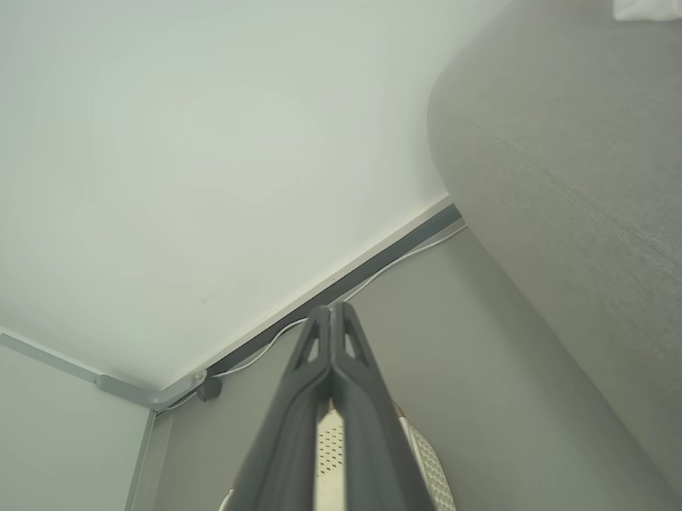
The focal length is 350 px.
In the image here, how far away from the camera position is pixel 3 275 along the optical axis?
682mm

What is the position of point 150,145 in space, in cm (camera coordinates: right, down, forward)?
(-33.3, -19.1, 60.2)

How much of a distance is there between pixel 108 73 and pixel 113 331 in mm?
594

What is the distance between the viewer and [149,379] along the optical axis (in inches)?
37.77

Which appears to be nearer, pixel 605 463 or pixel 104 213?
pixel 605 463

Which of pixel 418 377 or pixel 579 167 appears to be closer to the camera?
pixel 579 167

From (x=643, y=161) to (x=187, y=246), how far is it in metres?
0.729

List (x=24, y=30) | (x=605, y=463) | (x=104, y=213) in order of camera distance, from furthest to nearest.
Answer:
(x=104, y=213), (x=24, y=30), (x=605, y=463)

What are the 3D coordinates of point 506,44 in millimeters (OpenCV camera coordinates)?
(167, -215, 373)

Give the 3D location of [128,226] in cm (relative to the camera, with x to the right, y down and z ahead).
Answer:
(-42.6, -5.9, 67.9)

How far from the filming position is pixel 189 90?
567 millimetres

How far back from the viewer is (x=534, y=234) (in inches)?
11.06

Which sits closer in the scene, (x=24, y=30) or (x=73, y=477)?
(x=24, y=30)

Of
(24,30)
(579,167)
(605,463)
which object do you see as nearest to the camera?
(579,167)

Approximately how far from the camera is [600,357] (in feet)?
0.854

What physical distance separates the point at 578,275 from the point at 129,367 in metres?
1.055

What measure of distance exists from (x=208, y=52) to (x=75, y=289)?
1.908 feet

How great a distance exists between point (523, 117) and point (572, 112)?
0.152ft

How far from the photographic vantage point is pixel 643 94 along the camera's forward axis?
0.216 m

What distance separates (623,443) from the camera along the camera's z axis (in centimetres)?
39.0

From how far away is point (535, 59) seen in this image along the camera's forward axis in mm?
316

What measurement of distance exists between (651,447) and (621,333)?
131 mm

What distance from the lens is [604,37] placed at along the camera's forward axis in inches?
10.33
